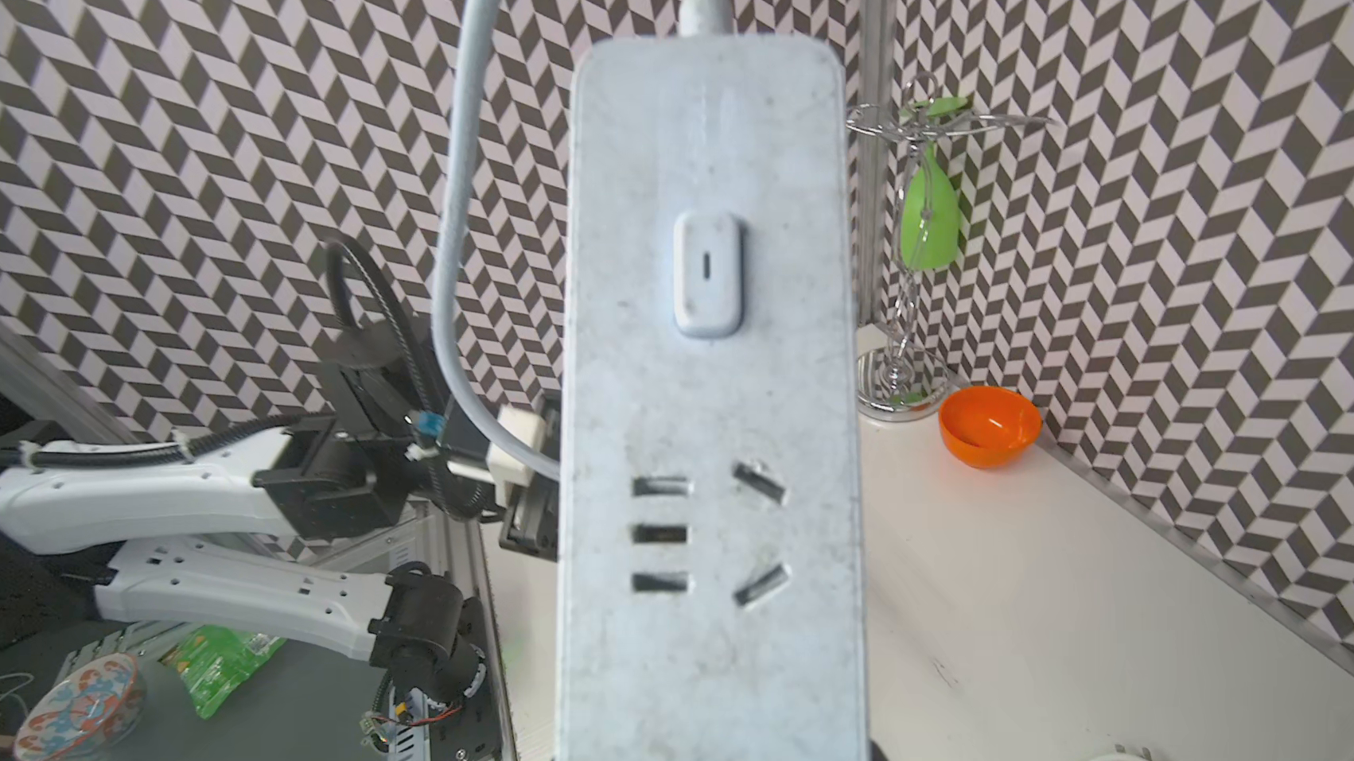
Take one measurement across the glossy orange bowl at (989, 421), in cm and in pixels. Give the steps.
Physical span: about 10.6 cm
Endpoints: (955, 455), (1018, 393)
Span in the image = sqrt((1018 - 955)^2 + (455 - 393)^2) = 88 px
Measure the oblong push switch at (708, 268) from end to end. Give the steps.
Physical span: about 1.9 cm
Endpoints: (708, 211), (708, 338)
Span in the image = 338 - 211 = 127 px
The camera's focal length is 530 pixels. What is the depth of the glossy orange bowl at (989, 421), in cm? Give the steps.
Depth = focal length * physical span / span in the image = 530 * 10.6 / 88 = 63.8 cm
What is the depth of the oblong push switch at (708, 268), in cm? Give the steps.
Depth = focal length * physical span / span in the image = 530 * 1.9 / 127 = 7.9 cm
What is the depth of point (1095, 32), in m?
0.441
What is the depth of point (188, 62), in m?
0.481
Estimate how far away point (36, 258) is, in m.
0.520
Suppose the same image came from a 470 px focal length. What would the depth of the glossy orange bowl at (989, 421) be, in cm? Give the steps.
Depth = focal length * physical span / span in the image = 470 * 10.6 / 88 = 56.6 cm
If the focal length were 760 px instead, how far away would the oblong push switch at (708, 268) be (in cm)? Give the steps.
Depth = focal length * physical span / span in the image = 760 * 1.9 / 127 = 11.4 cm
